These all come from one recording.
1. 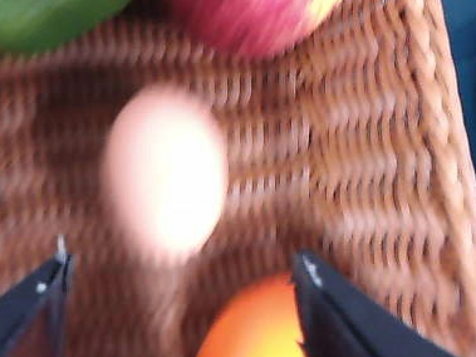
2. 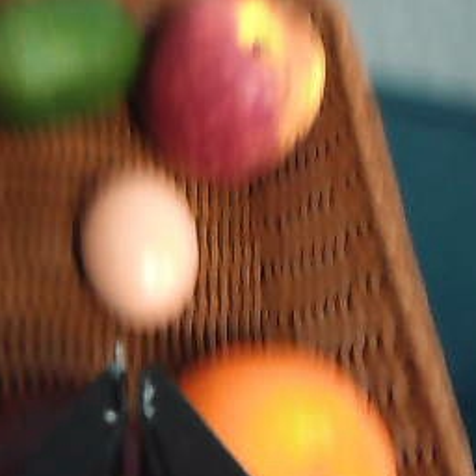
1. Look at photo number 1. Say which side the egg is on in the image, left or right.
Left.
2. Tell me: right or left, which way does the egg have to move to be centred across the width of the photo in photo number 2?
Right.
